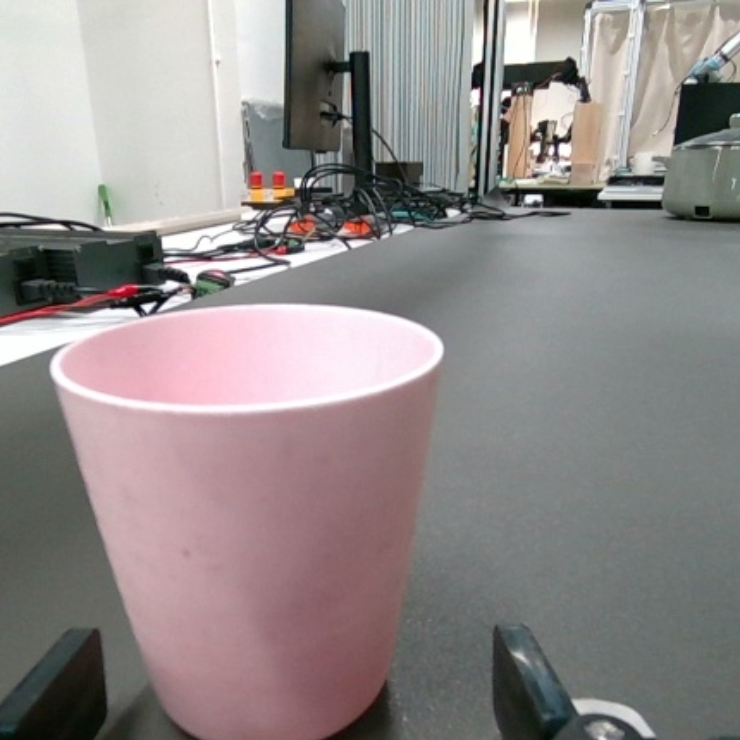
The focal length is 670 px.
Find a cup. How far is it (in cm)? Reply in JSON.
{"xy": [253, 437], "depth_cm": 9.8}
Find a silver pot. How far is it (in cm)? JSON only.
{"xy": [739, 172], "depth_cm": 122.6}
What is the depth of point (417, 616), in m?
0.180
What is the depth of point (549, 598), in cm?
18.6
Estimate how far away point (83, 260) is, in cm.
58.6
